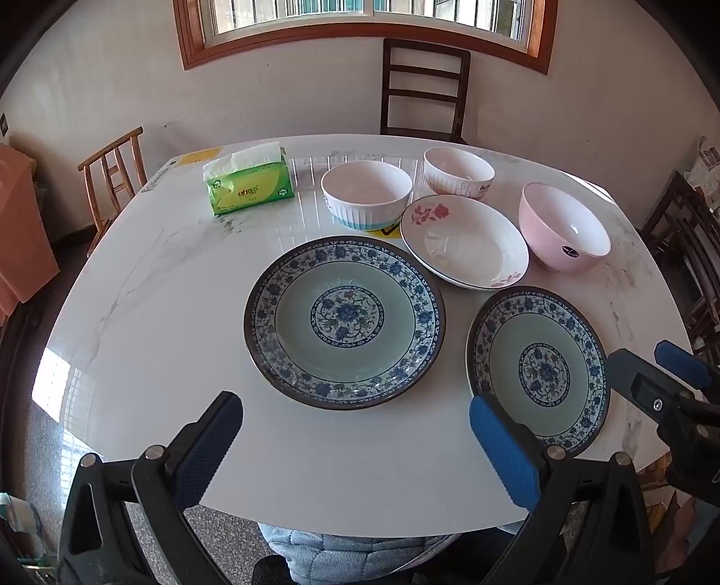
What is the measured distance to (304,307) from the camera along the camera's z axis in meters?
0.287

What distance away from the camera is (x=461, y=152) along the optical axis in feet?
1.273

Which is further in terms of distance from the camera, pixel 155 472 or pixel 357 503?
pixel 357 503

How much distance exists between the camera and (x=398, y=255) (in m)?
0.305

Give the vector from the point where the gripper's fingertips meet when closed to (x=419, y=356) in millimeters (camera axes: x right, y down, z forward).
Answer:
(59, 7, 114)

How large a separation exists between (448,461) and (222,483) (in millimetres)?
205

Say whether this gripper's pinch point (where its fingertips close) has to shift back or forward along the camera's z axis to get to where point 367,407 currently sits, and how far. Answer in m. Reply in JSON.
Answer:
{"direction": "forward", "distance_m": 0.083}

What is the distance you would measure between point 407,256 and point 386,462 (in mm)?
214

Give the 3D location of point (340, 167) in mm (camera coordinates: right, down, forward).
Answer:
(-20, -199, 346)

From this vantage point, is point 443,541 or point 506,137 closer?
point 443,541

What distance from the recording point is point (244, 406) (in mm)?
235

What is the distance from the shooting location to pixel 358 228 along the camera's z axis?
0.330 m

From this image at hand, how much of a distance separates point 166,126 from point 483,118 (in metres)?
1.474

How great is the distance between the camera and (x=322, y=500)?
191 millimetres

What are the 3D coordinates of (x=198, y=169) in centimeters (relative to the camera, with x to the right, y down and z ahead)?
(-36.4, -33.0, 50.5)

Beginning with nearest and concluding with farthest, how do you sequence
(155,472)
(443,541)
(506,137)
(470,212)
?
(155,472)
(443,541)
(470,212)
(506,137)

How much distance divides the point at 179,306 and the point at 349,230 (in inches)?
9.70

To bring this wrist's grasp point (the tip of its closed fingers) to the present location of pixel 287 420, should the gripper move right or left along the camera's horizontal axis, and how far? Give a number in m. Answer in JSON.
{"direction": "left", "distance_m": 0.060}

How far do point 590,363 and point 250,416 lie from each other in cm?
37.6

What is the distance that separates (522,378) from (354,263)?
225mm

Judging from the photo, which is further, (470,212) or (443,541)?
(470,212)

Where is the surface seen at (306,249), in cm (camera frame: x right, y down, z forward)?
(-5.7, -7.1, 31.2)

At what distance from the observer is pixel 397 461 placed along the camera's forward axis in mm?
209

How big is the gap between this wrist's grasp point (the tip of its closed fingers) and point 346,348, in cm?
13.2

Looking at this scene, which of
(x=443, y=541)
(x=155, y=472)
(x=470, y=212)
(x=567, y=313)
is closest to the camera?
(x=155, y=472)

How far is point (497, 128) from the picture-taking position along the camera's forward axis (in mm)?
930

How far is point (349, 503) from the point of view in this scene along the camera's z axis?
0.622 feet
